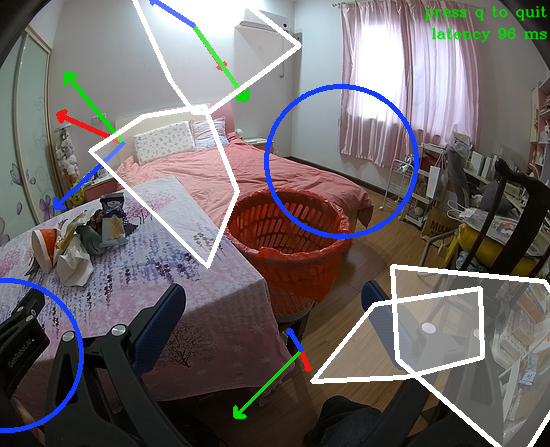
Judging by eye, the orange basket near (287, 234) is 0.60 m from the camera.
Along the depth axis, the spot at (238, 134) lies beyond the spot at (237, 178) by 1.20 m.
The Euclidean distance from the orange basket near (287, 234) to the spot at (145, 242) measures 0.38 m.
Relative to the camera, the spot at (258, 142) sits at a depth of 2.54 m.
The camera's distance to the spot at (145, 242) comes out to 0.34 m.
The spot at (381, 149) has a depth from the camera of 2.08 m.
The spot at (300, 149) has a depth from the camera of 3.21 m.
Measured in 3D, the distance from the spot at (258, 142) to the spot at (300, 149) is 0.91 m.
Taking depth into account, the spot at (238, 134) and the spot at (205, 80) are 0.87 m apart.
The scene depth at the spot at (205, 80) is 2.07 m.
